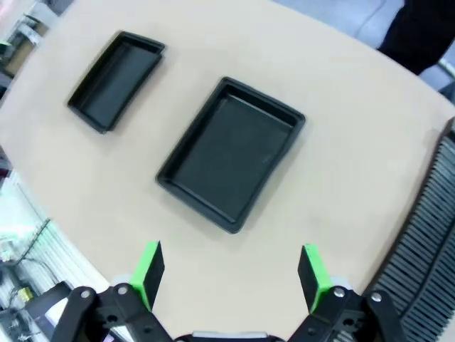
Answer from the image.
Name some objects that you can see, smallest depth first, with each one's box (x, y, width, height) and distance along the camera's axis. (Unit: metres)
- black ribbed mat: [367, 119, 88, 223], 0.275 m
- black rectangular tray: [156, 78, 149, 156], 0.369 m
- black rectangular tray: [68, 31, 97, 102], 0.430 m

